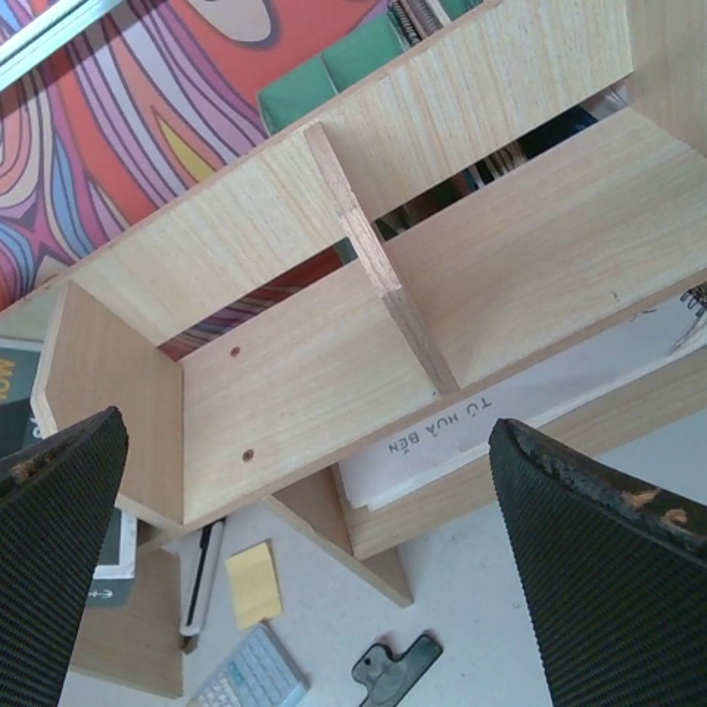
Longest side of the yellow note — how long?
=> 7.3 centimeters
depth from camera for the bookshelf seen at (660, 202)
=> 32.5 centimeters
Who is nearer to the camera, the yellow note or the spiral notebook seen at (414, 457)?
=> the spiral notebook
